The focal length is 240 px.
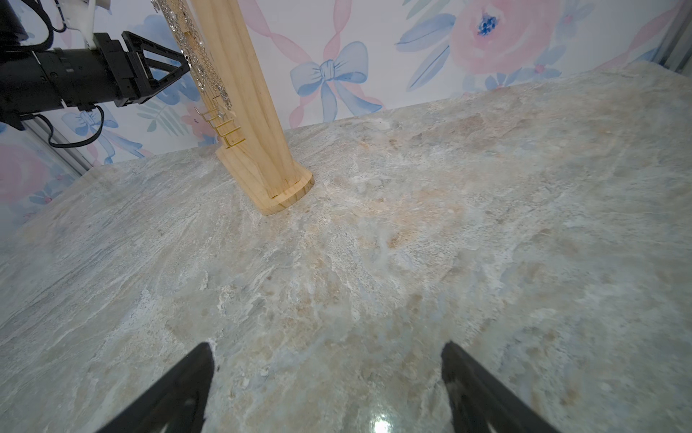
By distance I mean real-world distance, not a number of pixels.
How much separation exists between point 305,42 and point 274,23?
0.055m

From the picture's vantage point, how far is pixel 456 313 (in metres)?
0.196

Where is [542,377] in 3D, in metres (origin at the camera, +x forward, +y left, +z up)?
(0.158, -0.139, -0.098)

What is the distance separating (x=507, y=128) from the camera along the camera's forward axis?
0.338 meters

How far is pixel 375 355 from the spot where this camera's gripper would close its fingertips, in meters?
0.112

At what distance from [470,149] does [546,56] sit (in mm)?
226

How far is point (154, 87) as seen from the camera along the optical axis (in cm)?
33.1

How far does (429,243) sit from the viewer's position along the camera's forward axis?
24.5 centimetres

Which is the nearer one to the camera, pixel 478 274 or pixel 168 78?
pixel 478 274

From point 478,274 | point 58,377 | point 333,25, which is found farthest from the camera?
point 333,25

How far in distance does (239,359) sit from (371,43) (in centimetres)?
45.5

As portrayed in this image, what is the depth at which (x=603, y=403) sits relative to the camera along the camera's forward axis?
0.475ft

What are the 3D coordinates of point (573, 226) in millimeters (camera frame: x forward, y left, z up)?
(221, -223, -9)

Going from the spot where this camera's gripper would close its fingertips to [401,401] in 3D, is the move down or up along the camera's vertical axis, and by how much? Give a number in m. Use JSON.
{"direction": "down", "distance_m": 0.068}

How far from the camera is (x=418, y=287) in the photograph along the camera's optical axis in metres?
0.217

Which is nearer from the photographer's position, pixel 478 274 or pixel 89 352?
pixel 478 274

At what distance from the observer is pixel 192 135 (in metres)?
0.554

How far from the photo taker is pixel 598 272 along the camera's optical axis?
0.630ft

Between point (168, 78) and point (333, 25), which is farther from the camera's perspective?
point (333, 25)

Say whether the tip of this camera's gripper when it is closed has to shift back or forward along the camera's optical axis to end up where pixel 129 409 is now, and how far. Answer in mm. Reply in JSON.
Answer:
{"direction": "back", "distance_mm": 31}

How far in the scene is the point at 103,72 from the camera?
0.301m

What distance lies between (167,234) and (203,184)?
10.7 centimetres

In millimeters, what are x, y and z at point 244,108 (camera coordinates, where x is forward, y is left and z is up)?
(256, 90, 107)

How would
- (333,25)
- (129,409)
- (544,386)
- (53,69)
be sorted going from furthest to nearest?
(333,25) > (53,69) > (544,386) > (129,409)

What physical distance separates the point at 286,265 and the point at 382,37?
0.373 m

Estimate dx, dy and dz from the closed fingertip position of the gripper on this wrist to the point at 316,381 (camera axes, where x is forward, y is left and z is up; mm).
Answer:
(91, 12, -68)

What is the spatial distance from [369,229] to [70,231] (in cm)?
52.9
